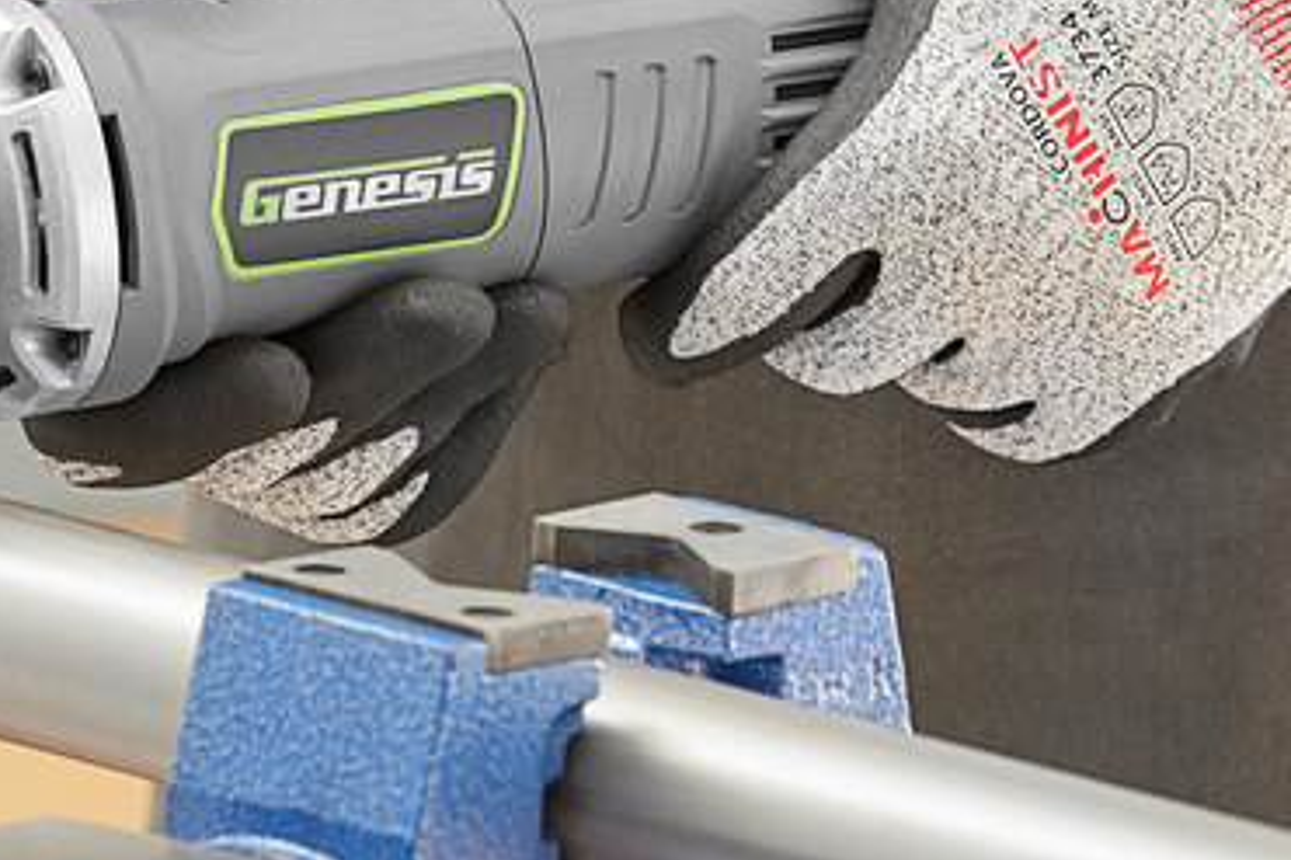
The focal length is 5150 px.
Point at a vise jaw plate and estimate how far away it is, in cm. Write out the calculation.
Position in the image: (450, 607)
Endpoints: (248, 569), (607, 645)
Size in the image = √((607 - 248)² + (645 - 569)²) = 367 px
Actual size ≈ 6.5 cm
Depth = focal length × actual size / size in the image = 5150 × 6.5 / 367 = 91.2 cm
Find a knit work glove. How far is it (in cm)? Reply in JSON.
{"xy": [339, 374], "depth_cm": 107.1}
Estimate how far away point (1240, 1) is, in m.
1.126
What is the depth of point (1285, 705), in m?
1.309
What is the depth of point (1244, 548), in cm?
130.1
